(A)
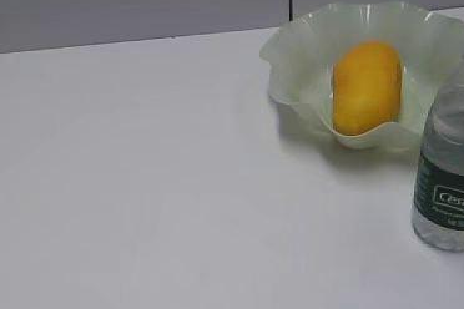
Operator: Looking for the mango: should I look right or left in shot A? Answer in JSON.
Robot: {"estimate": "right"}
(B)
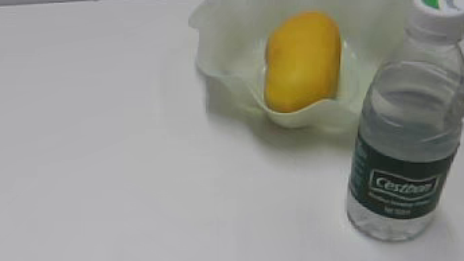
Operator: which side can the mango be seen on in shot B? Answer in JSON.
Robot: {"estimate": "right"}
